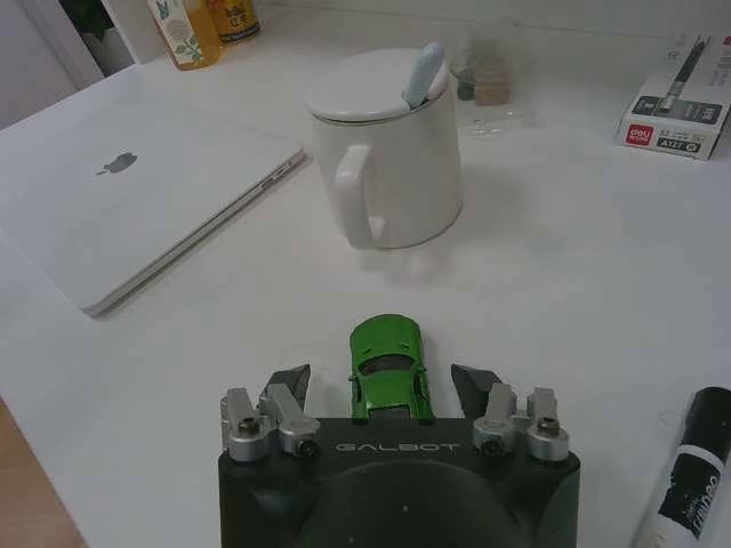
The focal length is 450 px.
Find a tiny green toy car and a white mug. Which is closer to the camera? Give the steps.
Tiny green toy car: at (390, 371), depth ≈ 20.9 cm
White mug: at (386, 154), depth ≈ 24.1 cm
Compare the depths: 20.9 < 24.1
Answer: tiny green toy car
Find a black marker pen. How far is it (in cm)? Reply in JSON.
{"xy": [701, 456], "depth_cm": 16.8}
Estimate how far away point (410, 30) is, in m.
0.535
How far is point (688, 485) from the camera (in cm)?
16.2
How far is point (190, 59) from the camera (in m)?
0.571
